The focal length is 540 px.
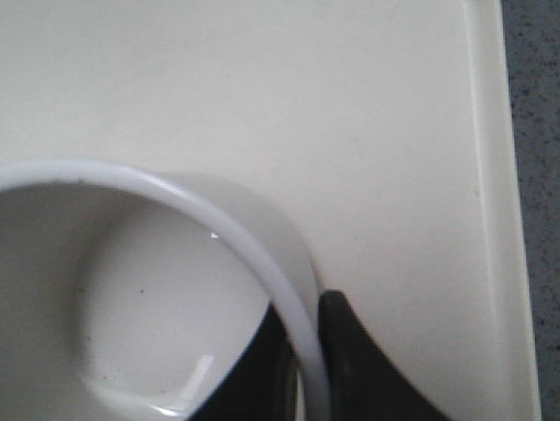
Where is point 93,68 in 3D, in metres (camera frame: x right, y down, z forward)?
(-0.068, -0.052, 0.200)

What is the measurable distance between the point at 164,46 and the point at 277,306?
136 mm

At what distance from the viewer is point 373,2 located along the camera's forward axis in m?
0.213

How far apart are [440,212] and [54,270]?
5.39 inches

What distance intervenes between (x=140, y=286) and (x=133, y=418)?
0.131 feet

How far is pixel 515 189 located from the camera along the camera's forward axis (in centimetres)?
20.0

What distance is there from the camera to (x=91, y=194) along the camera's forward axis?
0.151 metres

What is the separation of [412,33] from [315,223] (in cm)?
8.7

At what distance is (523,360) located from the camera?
7.77 inches

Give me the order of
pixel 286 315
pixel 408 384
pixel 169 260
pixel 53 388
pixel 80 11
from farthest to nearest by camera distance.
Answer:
pixel 80 11 → pixel 169 260 → pixel 53 388 → pixel 286 315 → pixel 408 384

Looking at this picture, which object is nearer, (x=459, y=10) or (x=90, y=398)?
(x=90, y=398)

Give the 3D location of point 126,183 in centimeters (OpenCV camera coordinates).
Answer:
(-2.9, -0.5, 10.5)

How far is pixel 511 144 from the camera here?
202 mm

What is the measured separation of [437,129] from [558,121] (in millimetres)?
54

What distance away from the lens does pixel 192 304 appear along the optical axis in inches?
7.12

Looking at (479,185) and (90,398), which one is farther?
(479,185)

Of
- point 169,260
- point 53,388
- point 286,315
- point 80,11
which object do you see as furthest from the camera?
point 80,11

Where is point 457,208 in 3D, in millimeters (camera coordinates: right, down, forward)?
(69, -1, 209)

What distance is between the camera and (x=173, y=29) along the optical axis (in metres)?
0.204

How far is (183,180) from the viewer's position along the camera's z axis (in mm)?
199

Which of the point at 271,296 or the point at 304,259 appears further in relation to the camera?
the point at 304,259

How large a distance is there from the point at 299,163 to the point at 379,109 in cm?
3.9

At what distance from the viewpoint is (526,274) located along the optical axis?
0.198 metres
